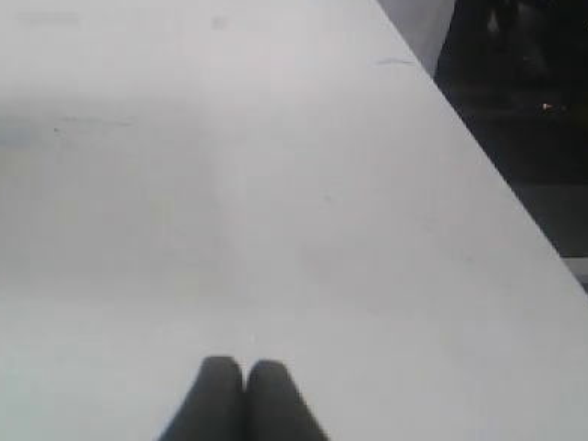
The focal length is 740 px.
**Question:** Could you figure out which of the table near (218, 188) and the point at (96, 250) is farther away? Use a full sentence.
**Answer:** Depth comparison of the table near (218, 188) and the point at (96, 250): the farther is the table near (218, 188).

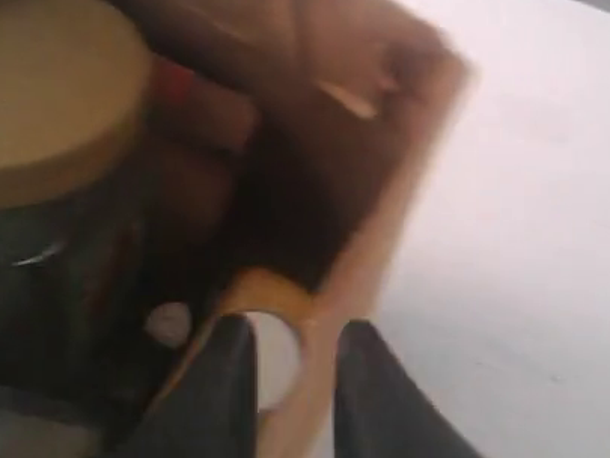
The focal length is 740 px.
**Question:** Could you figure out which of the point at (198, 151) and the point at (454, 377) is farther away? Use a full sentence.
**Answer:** Depth comparison of the point at (198, 151) and the point at (454, 377): the farther is the point at (454, 377).

